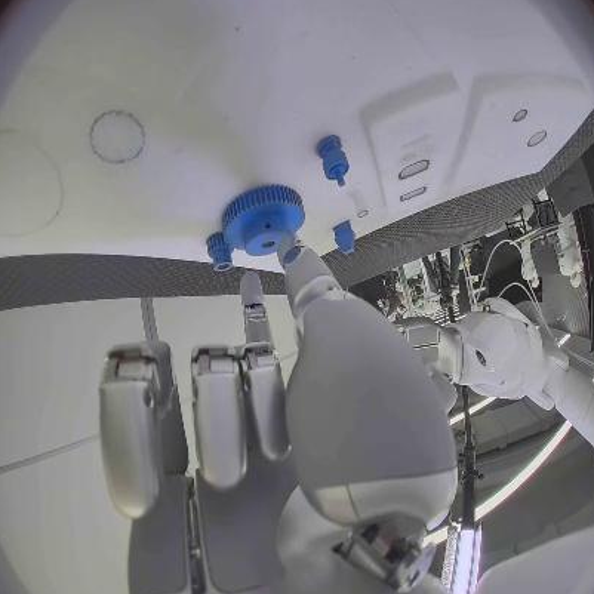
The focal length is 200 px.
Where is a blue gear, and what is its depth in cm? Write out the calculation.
Location: (257, 221)
Endpoints: (230, 247), (292, 190)
Size in the image = √((292 − 230)² + (247 − 190)²) = 84 px
Real size ≈ 5.7 cm
Depth = focal length × real size / size in the image = 200 × 5.7 / 84 = 13.6 cm
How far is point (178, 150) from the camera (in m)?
0.068
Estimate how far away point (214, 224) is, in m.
0.134
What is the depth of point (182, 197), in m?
0.097
